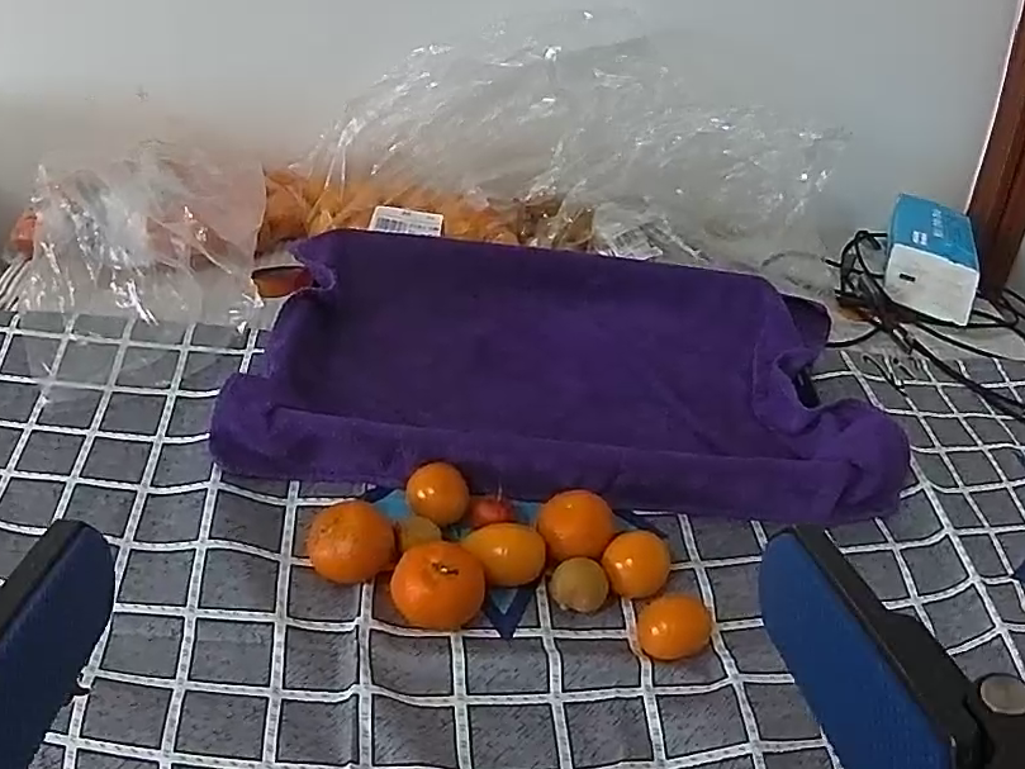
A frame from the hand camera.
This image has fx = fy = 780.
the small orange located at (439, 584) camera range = 32.4 cm
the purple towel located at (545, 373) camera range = 49.7 cm
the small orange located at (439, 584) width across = 4.3 cm
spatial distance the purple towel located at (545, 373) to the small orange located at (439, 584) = 20.1 cm
